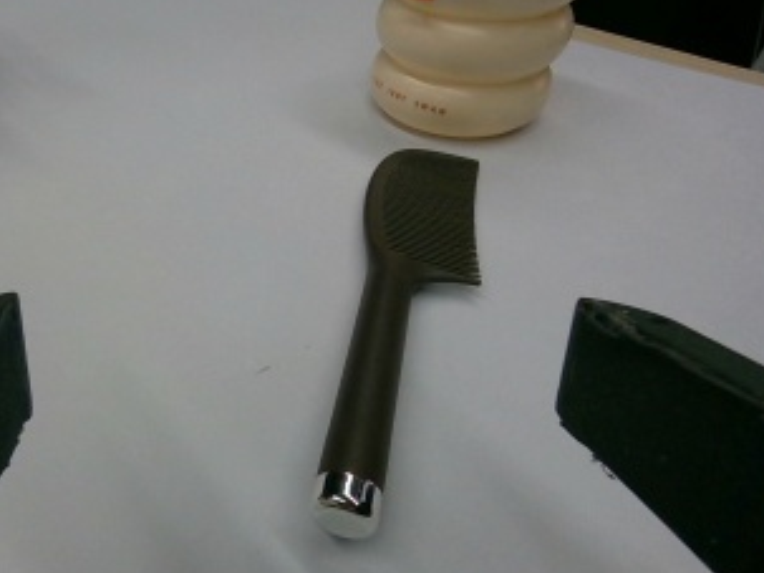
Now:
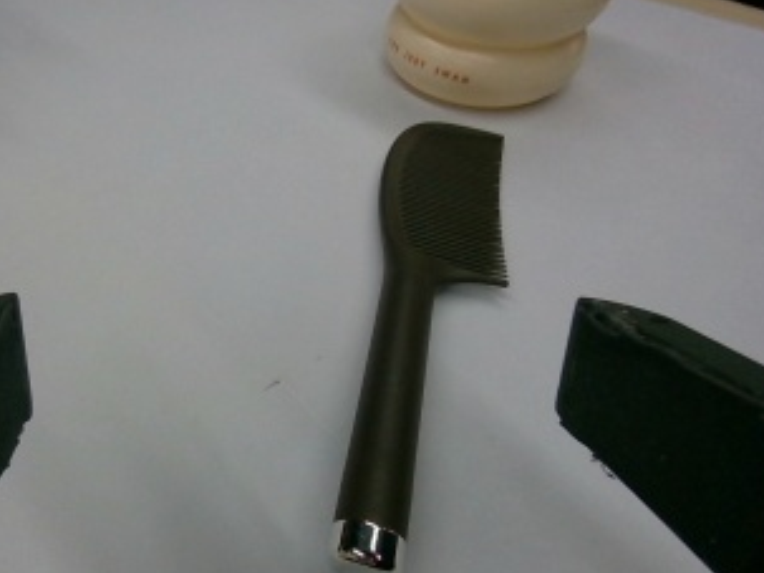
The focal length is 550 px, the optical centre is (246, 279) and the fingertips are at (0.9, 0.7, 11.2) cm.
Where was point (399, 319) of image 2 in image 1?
[379, 309]
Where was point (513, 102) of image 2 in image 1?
[486, 132]
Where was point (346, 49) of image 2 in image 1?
[336, 89]
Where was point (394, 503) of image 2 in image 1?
[372, 456]
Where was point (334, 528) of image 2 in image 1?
[316, 481]
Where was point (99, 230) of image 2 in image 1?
[104, 242]
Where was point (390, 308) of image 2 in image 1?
[371, 301]
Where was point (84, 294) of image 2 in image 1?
[87, 295]
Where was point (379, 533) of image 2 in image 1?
[358, 483]
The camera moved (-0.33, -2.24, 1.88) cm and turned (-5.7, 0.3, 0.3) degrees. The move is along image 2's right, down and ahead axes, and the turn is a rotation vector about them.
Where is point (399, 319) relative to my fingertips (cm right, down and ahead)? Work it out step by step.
In image 1: (379, 309)
Lens distortion: small
Corrected for the turn = (379, 309) rotated by (5.7, -0.3, -0.3) degrees = (376, 254)
Shift in y = 254 - 319 = -65 px
Pixels from centre = 254 - 279 = -25 px
Depth = (focal length * move down - pixels from centre * move ahead) / shift = (550 * (-2.24) - (-25) * 1.88) / (-65) = (-1232 - (-47)) / (-65) = -1185 / (-65) = 18.2 cm
Right of the camera = (x - centre x) * depth / focal length = (399 - 246) * 18.2 / 550 = 5.1 cm
Down from the camera = (y - centre y) * depth / focal length = (319 - 279) * 18.2 / 550 = 1.3 cm
From the fingertips = (right, down, depth) - fingertips = (5.1, 1.3, 18.2) - (0.9, 0.7, 11.2) = (4.2, 0.6, 7.0) cm
Is that point where the fingertips would close? no
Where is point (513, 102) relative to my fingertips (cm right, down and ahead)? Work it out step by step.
In image 1: (486, 132)
Lens distortion: small
Corrected for the turn = (486, 132) rotated by (5.7, -0.3, -0.3) degrees = (489, 71)
Shift in y = 71 - 102 = -31 px
Pixels from centre = 71 - 279 = -208 px
Depth = (focal length * move down - pixels from centre * move ahead) / shift = (550 * (-2.24) - (-208) * 1.88) / (-31) = (-1232 - (-391.04)) / (-31) = -840.96 / (-31) = 27.1 cm
Right of the camera ~ 13.3 cm
Down from the camera ~ -8.8 cm
From the fingertips = (right, down, depth) - fingertips = (13.3, -8.8, 27.1) - (0.9, 0.7, 11.2) = (12.4, -9.5, 15.9) cm
Is that point where the fingertips would close? no
